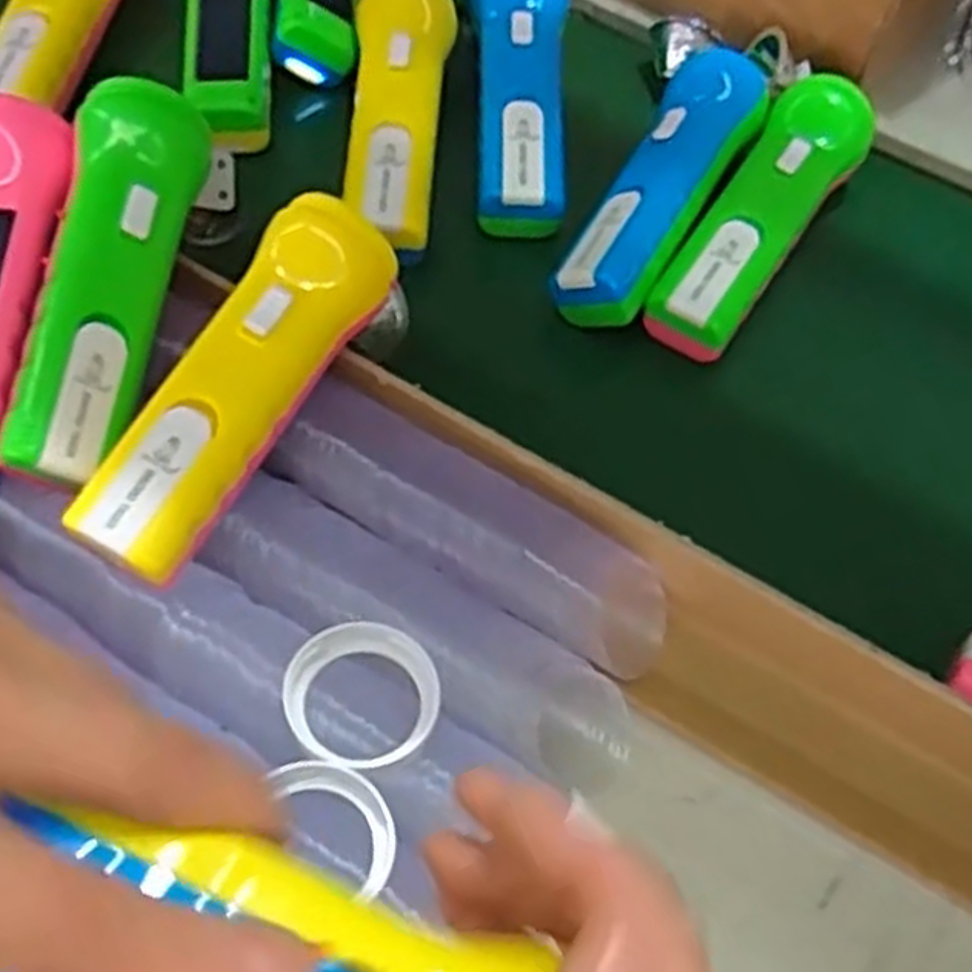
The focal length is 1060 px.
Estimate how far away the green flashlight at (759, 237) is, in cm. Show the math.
Opposite edges: (850, 82), (677, 353)
Actual size ≈ 15.5 cm
Size in pixels = √((850 − 677)² + (353 − 82)²) = 322 px
Depth = focal length × actual size ÷ size in pixels = 1060 × 15.5 ÷ 322 = 51.0 cm
